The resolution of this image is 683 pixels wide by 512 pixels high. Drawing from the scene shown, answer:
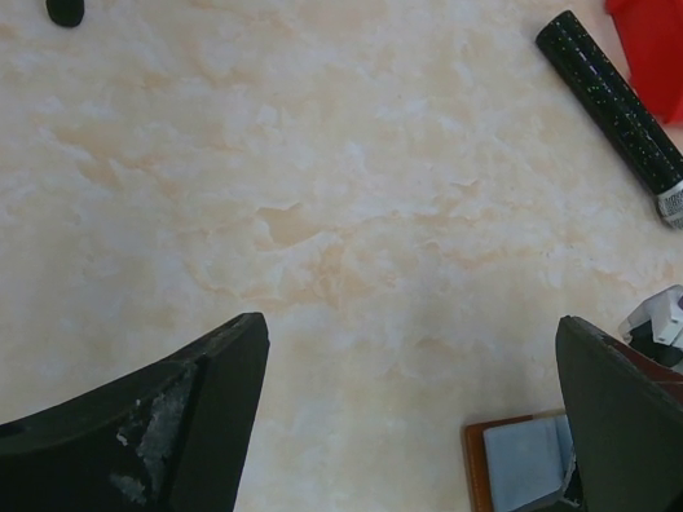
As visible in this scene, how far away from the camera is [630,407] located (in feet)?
0.302

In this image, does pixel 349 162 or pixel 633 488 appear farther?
pixel 349 162

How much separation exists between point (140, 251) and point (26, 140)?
88 mm

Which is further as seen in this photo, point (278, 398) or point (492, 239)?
point (492, 239)

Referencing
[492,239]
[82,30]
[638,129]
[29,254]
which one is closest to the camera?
[29,254]

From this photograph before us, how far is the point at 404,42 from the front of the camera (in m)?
0.453

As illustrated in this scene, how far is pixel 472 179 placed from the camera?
435 mm

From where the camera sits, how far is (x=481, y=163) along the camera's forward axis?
1.450 ft

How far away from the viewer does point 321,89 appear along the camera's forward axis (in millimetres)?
413

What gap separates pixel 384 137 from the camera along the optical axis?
41.9 cm

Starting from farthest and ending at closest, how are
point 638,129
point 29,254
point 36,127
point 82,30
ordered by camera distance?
point 638,129
point 82,30
point 36,127
point 29,254

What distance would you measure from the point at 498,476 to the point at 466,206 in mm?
196

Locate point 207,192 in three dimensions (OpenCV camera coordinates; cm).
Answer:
(-8.2, -4.0, 36.3)

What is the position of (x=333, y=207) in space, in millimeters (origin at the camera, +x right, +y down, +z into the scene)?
(-5, -33, 388)

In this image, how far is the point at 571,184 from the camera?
0.469 metres

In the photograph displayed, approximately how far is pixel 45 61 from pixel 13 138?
0.055 m

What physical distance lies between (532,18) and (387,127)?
21.7cm

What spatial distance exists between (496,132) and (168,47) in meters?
0.255

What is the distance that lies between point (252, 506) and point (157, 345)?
0.342 ft

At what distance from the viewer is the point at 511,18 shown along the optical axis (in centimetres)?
50.5

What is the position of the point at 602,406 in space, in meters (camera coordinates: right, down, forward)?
(0.052, 0.030, 0.106)

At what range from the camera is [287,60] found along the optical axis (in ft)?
1.349

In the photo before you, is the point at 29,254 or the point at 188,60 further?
the point at 188,60
